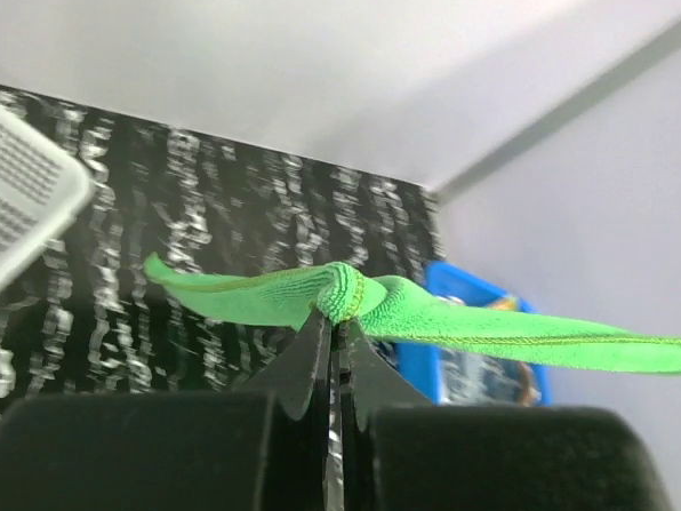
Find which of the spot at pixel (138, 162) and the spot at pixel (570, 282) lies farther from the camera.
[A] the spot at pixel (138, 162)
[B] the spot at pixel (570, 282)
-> B
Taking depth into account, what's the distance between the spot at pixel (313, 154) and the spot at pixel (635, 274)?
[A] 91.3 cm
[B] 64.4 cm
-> B
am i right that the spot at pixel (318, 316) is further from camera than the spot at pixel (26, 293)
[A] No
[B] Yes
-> A
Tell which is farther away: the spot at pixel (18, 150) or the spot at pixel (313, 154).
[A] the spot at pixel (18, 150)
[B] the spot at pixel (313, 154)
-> B
